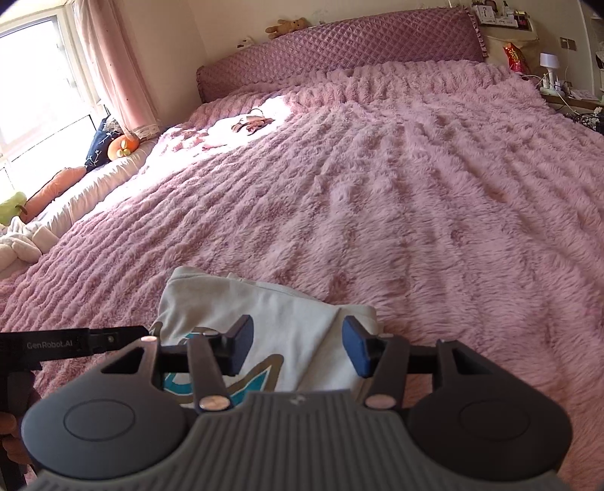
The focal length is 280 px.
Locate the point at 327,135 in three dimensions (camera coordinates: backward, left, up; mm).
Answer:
(-779, -88, 350)

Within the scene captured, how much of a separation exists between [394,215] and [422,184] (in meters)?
0.088

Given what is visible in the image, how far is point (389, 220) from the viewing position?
0.327 metres

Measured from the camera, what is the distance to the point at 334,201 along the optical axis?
1.358 ft

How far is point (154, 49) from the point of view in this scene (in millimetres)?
1332

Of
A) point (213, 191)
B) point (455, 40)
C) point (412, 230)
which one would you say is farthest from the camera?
point (455, 40)

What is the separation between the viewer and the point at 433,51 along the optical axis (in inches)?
46.12

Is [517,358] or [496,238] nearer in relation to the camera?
[517,358]

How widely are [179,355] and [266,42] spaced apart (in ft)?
6.731

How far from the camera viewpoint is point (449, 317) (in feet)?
0.662

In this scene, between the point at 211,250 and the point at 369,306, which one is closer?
the point at 369,306

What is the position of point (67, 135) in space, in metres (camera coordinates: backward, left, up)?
(-1.463, 1.731, 0.894)

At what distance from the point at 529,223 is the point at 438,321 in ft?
0.583

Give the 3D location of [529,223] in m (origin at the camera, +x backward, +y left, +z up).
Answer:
(-0.239, -0.263, 0.035)

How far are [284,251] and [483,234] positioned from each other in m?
0.232

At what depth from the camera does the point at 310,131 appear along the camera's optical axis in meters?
0.850

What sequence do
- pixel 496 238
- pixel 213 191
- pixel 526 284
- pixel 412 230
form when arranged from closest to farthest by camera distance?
pixel 526 284
pixel 496 238
pixel 412 230
pixel 213 191

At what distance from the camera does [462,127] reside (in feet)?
1.837

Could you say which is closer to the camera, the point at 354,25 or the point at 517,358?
the point at 517,358

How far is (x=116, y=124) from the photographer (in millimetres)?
1296

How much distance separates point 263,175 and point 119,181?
1.009 metres

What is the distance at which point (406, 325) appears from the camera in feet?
0.693

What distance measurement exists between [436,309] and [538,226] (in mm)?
174
